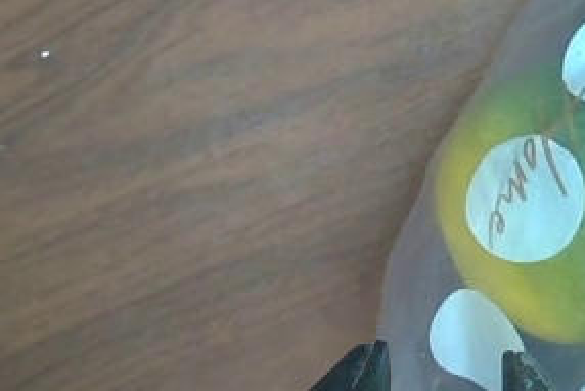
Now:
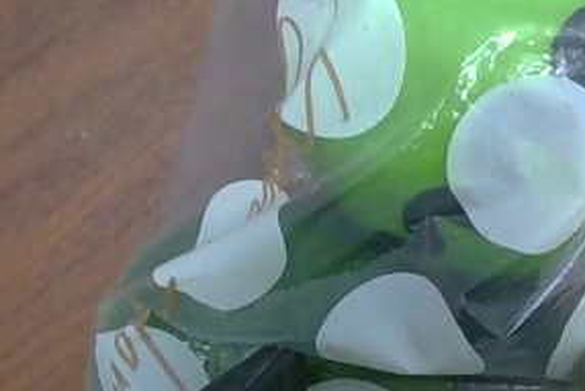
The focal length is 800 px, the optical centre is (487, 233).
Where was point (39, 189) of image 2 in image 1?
[380, 80]
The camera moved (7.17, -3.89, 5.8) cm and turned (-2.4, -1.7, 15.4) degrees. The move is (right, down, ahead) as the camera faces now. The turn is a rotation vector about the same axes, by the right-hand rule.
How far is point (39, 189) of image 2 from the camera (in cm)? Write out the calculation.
In image 1: (380, 80)
Lens distortion: small
Corrected for the turn = (380, 80) rotated by (2.4, 1.7, -15.4) degrees = (362, 77)
Shift in x = 362 - 39 = 323 px
Pixels from centre = 362 - 487 = -125 px
Depth = (focal length * move right - pixels from centre * move ahead) / shift = (800 * 7.17 - (-125) * 5.8) / 323 = (5736 - (-725)) / 323 = 6461 / 323 = 20.0 cm
